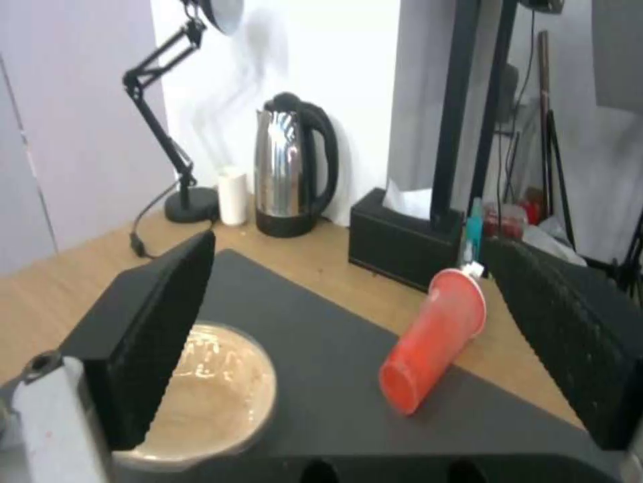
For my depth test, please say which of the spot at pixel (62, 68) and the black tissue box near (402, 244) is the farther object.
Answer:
the spot at pixel (62, 68)
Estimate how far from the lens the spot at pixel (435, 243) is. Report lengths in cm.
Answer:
about 58.0 centimetres
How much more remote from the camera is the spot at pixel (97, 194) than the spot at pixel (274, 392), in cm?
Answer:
about 72.9 centimetres
